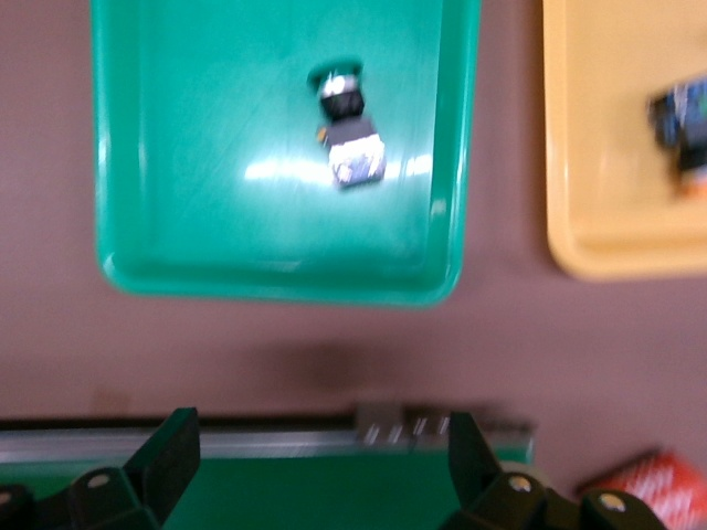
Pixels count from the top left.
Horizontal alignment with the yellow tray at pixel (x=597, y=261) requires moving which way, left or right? right
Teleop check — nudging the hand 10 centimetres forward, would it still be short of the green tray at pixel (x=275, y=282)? yes
